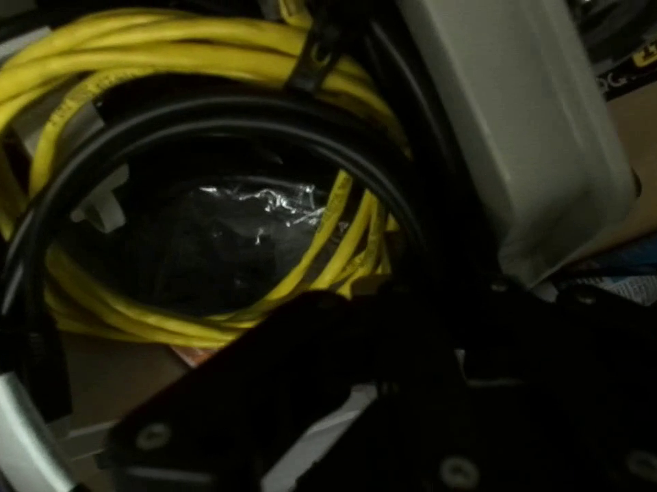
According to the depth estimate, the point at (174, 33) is 13.5 centimeters from the camera.
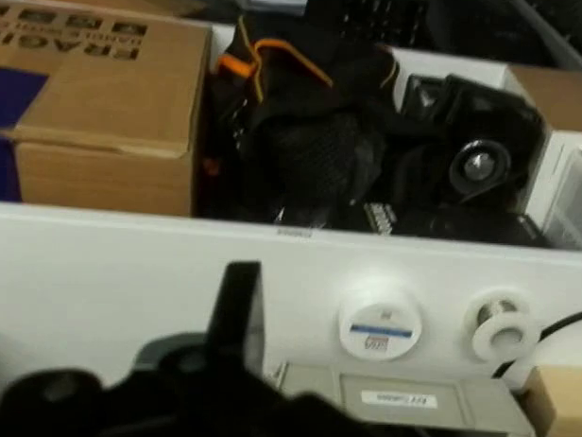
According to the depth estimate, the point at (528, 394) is 58.2 centimeters from the camera.
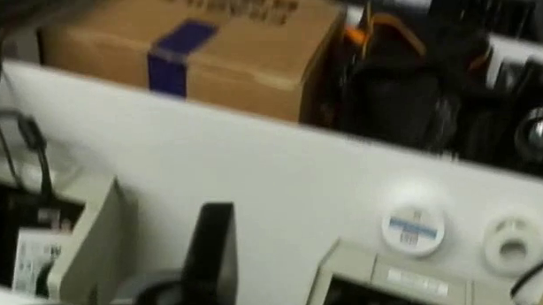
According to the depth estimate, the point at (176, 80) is 79.8 centimeters from the camera.
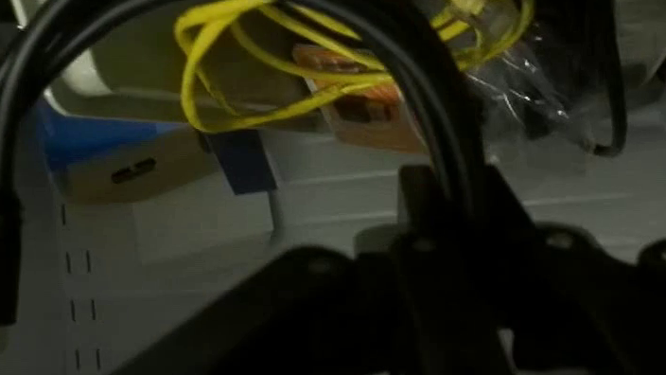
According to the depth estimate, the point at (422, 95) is 13.8 centimeters from the camera.
